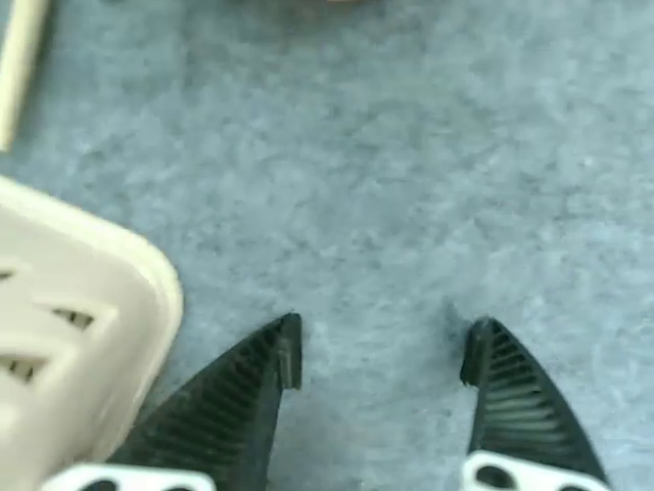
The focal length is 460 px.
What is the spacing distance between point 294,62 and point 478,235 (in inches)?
2.66

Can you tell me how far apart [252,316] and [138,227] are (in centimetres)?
4.0

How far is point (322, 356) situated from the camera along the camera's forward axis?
136mm

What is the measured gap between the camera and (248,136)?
12.0 cm

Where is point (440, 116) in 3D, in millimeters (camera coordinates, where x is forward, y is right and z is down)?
(121, 31, -34)

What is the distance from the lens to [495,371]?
0.334ft

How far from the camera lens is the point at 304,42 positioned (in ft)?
0.380

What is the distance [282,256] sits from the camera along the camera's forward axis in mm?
129

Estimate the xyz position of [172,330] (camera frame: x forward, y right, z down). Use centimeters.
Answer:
(13.3, -4.3, 2.4)

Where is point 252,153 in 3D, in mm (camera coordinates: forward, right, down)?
(121, -19, -24)

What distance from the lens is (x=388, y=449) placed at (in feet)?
0.472

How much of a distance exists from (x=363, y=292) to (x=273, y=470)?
2.52 inches

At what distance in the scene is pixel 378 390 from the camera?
13.8 cm

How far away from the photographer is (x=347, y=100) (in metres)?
0.119

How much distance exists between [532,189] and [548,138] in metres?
0.014

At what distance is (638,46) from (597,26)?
12 millimetres

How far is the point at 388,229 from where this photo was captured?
128 millimetres

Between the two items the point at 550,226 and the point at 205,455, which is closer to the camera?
the point at 205,455

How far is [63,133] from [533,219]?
0.128 meters
